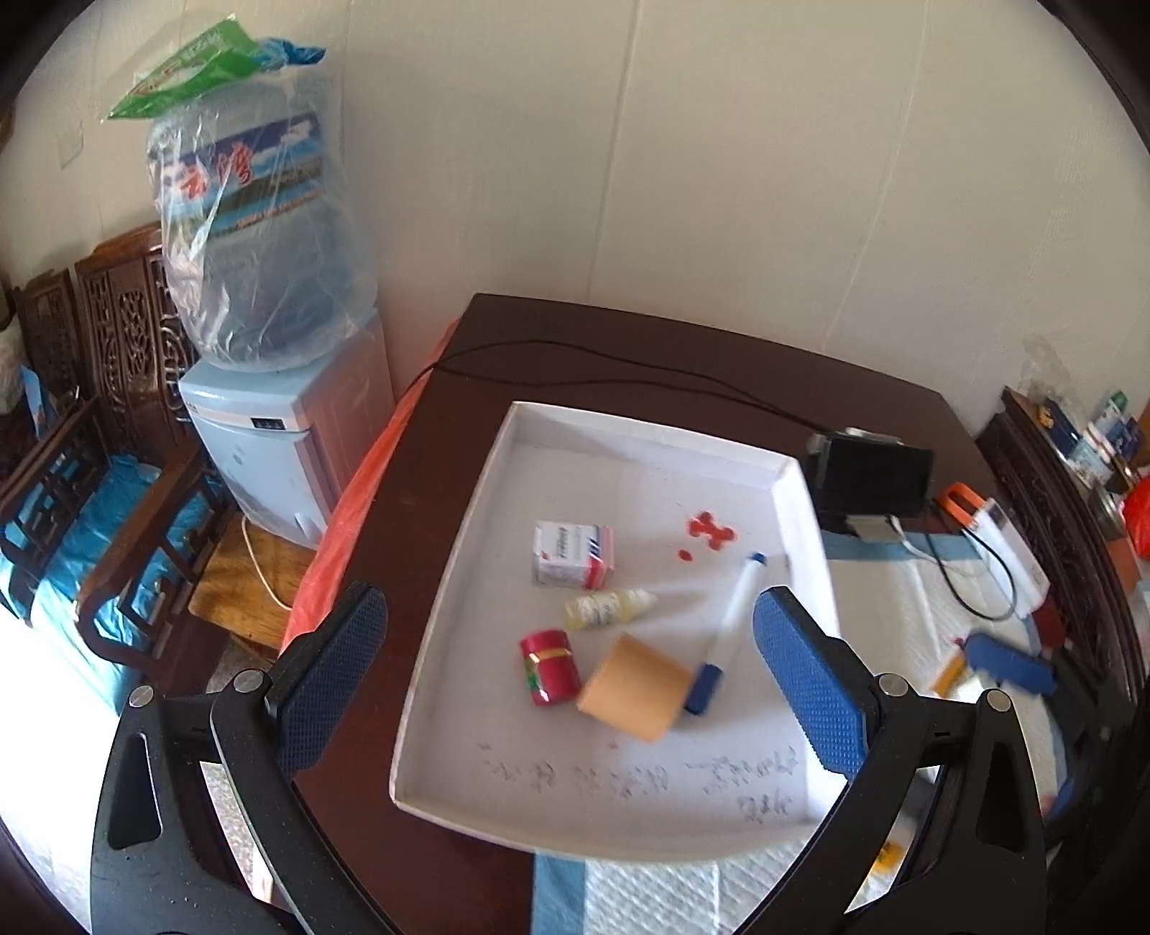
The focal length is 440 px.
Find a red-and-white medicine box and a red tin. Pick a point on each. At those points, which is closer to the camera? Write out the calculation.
Red-and-white medicine box: at (572, 553), depth ~ 27.1 cm
Red tin: at (550, 666), depth ~ 22.5 cm
Comparison: 22.5 < 27.1
Answer: red tin
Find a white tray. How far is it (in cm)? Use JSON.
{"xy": [459, 575], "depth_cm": 26.1}
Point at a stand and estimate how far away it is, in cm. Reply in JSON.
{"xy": [877, 475], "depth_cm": 34.0}
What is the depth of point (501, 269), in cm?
59.3
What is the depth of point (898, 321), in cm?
56.3
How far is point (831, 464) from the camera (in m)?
0.333
